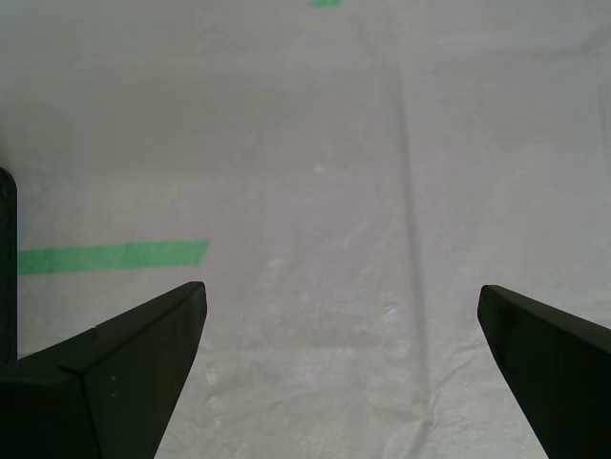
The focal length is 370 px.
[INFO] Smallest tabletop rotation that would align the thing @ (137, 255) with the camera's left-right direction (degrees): 3
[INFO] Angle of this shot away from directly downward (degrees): 7
